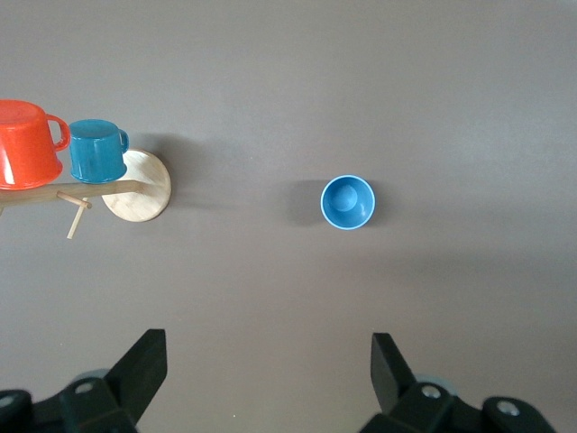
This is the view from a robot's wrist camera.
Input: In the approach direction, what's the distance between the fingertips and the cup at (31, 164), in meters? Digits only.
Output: 0.195
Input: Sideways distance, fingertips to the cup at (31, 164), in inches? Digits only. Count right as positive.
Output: -10.0
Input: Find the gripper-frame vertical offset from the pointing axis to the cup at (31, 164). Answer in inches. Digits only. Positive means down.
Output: -4.0
